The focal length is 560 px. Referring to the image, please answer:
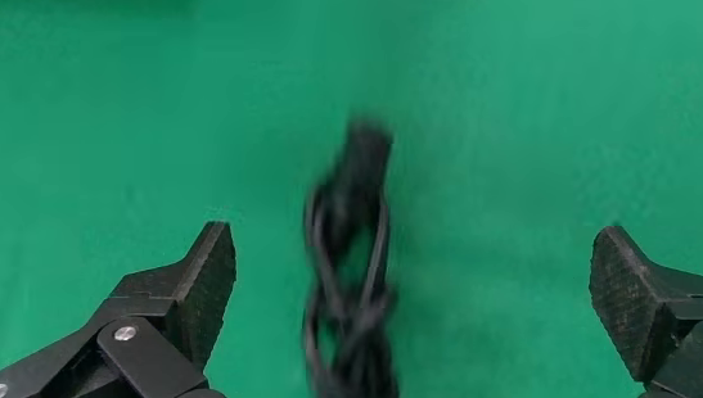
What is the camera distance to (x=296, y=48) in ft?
0.888

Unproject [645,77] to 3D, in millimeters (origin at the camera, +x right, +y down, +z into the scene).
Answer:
(135, -56, 249)

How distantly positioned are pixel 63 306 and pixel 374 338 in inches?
5.92

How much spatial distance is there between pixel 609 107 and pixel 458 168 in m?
0.075

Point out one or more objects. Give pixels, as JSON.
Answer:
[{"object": "power cord", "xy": [352, 310]}]

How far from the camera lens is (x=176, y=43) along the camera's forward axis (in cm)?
27.7

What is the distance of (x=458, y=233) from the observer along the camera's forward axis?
25.3 centimetres

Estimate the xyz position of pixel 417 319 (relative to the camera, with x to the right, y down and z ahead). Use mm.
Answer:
(30, 54, 250)

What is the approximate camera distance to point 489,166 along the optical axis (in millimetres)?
255

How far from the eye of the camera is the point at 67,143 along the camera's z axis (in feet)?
0.912

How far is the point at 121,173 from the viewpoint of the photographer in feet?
0.897

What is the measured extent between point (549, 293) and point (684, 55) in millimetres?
125

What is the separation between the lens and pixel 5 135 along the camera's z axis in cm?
28.2

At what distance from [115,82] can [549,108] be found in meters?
0.208

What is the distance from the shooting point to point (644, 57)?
0.250 metres
